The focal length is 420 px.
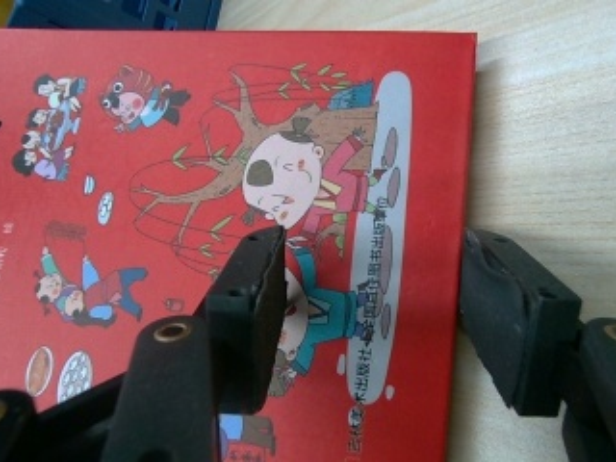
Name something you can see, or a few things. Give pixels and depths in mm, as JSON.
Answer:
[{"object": "red cover", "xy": [168, 145], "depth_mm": 135}]

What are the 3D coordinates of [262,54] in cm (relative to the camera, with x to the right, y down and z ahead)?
(-1.4, -5.5, 13.2)

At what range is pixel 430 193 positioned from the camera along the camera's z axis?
9.9 centimetres

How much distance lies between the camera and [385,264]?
100 mm

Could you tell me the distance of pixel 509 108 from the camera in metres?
0.109

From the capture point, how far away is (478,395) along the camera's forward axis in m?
0.100

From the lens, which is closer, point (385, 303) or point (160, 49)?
point (385, 303)

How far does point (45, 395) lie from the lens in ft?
0.408

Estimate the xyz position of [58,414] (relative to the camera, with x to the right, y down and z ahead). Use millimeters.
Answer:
(-36, 27, 63)

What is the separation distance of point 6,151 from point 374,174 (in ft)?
0.454

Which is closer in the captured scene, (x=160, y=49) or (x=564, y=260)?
(x=564, y=260)

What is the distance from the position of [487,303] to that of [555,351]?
0.054ft

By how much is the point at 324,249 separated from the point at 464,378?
45 mm

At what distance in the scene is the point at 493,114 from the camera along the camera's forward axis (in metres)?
0.111

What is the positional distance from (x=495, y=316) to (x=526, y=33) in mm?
81

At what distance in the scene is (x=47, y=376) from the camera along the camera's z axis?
0.127 m

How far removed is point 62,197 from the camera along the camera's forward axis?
0.145m

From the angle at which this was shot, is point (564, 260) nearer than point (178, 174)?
Yes
